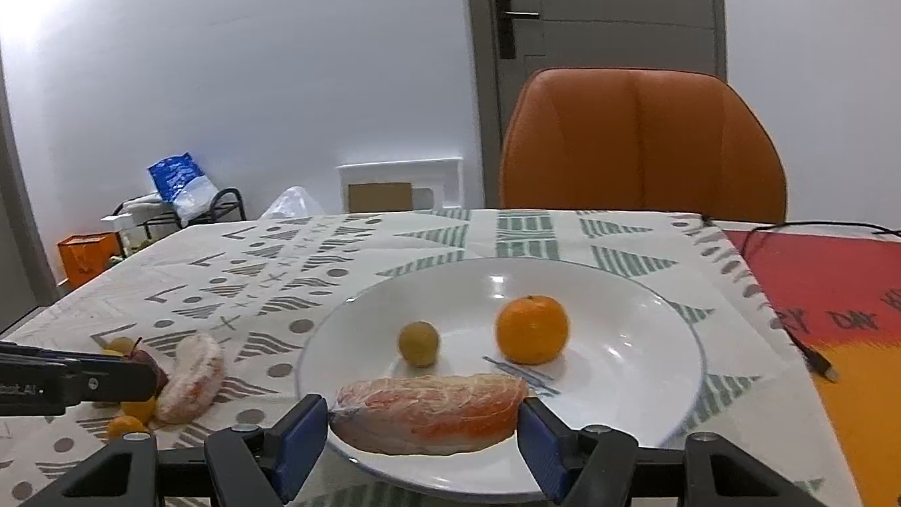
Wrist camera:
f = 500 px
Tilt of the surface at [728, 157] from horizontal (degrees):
71 deg
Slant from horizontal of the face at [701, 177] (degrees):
74 deg
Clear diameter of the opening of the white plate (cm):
19 centimetres
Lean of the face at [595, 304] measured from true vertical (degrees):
46 deg
